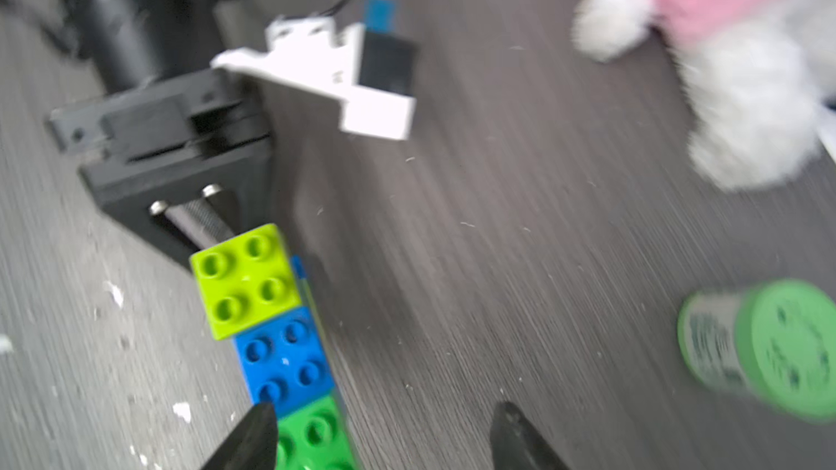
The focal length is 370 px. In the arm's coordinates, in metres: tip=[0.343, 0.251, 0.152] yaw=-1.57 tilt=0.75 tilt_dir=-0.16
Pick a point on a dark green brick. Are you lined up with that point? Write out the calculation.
Dark green brick: at (320, 452)
Where the gripper would land if lowered vertically: (365, 360)
Offset right in the picture ≈ -0.020 m
Offset up in the picture ≈ -0.017 m
Picture right, in the arm's axes = (cos(yaw), sin(yaw)) = (cos(-1.57), sin(-1.57)) = (0.001, -1.000)
Picture up, in the arm's axes = (-sin(yaw), cos(yaw)) = (1.000, 0.001)
Move = offset right · picture right + offset up · picture up = -0.020 · (0.001, -1.000) + (-0.017) · (1.000, 0.001) = (-0.017, 0.020) m
New position = tip + move = (0.343, 0.251) + (-0.017, 0.020) = (0.326, 0.271) m
Distance to move = √((-0.017)² + 0.020²) = 0.026 m
Lined up (within 0.02 m)? 0.026 ≥ 0.02, so no
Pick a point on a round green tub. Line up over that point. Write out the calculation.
Round green tub: at (780, 350)
Where the gripper would land if lowered vertically: (365, 360)
Offset right in the picture ≈ 0.229 m
Offset up in the picture ≈ 0.009 m
Picture right, in the arm's axes = (cos(yaw), sin(yaw)) = (cos(-1.57), sin(-1.57)) = (0.001, -1.000)
Picture up, in the arm's axes = (-sin(yaw), cos(yaw)) = (1.000, 0.001)
Move = offset right · picture right + offset up · picture up = 0.229 · (0.001, -1.000) + 0.009 · (1.000, 0.001) = (0.009, -0.229) m
New position = tip + move = (0.343, 0.251) + (0.009, -0.229) = (0.352, 0.022) m
Distance to move = √(0.009² + (-0.229)²) = 0.229 m
Lined up already (within 0.02 m)? 0.229 ≥ 0.02, so no
